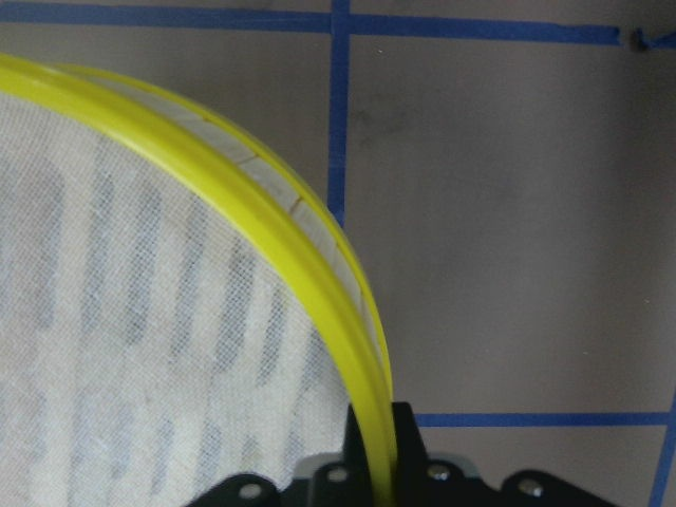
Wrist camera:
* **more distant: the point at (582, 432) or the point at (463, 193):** The point at (582, 432).
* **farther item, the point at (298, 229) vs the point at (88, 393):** The point at (88, 393).
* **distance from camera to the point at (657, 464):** 345 mm.
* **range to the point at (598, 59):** 270 mm.
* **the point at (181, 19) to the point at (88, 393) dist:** 188 mm.
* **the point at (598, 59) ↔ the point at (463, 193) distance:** 103 mm.
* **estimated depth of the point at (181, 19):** 253 mm.
